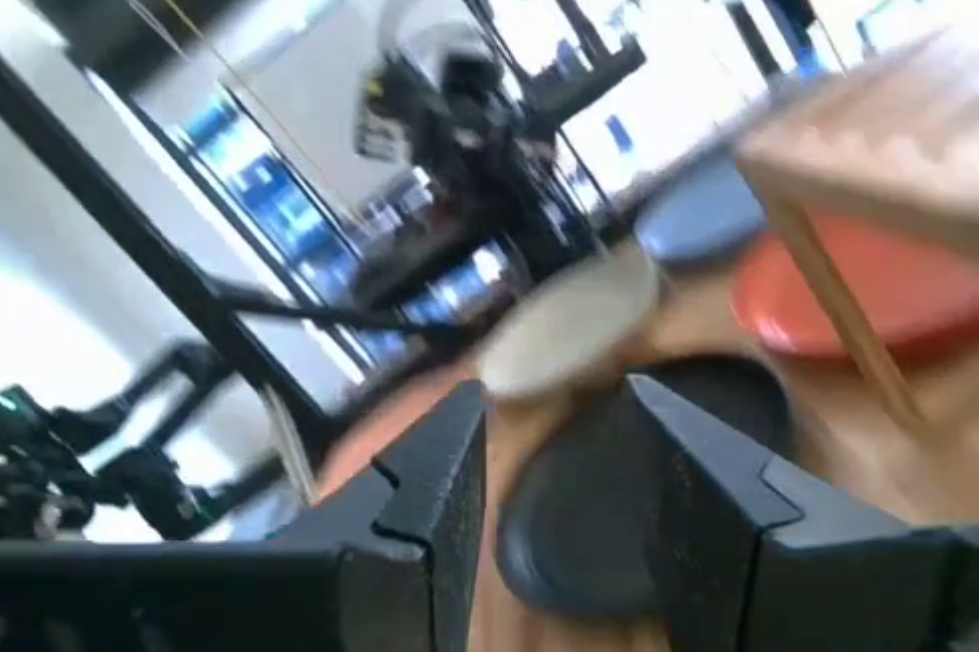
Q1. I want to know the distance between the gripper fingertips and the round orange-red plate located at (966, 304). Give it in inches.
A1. Around 11.8 inches to the round orange-red plate located at (966, 304).

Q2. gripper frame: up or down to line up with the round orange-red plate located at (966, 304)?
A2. In gripper coordinates, the vertical direction toward the round orange-red plate located at (966, 304) is down.

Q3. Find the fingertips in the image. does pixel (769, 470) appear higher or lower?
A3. In the image, pixel (769, 470) appears lower than the fingertips.

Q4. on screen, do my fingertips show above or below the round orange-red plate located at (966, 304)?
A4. The fingertips appear below the round orange-red plate located at (966, 304) in the frame.

